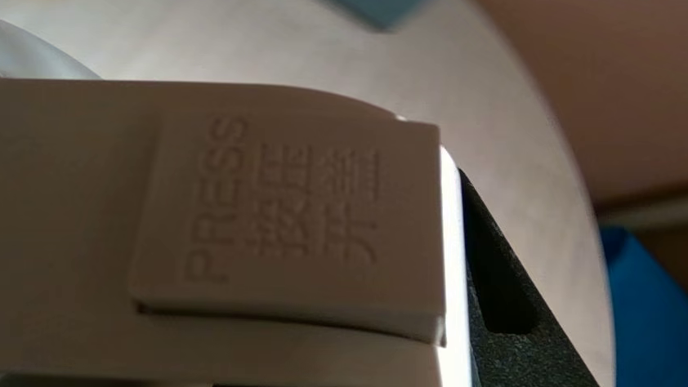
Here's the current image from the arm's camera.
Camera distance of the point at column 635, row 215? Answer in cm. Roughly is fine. 73 cm
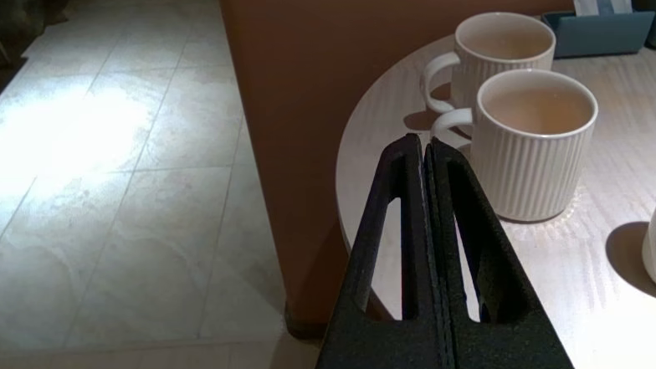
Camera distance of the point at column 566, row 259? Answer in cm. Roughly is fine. 41 cm
